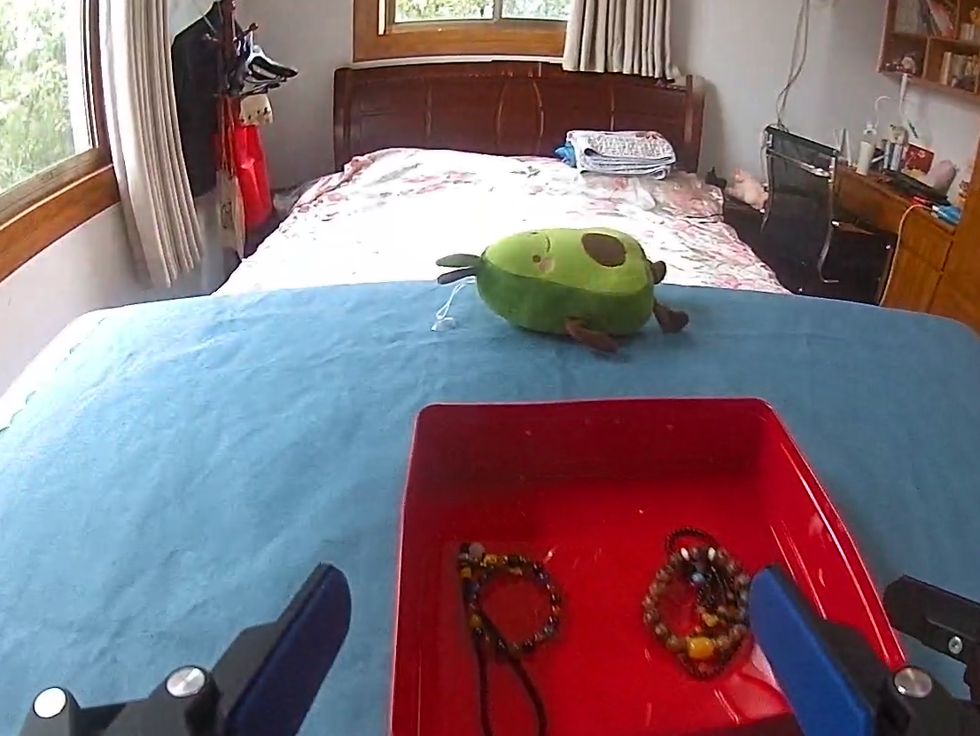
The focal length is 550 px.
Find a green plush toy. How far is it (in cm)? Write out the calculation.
Location: (580, 285)
Edges: (549, 333), (580, 230)
Size in the image = √((580 - 549)² + (333 - 230)²) = 108 px
Real size ≈ 11.0 cm
Depth = focal length × real size / size in the image = 550 × 11.0 / 108 = 56.0 cm
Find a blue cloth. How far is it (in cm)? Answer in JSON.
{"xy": [211, 449], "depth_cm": 40.6}
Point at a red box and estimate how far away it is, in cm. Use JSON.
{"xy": [585, 489], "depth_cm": 39.9}
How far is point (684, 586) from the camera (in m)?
0.334
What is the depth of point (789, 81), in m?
2.305
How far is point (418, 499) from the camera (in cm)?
32.4
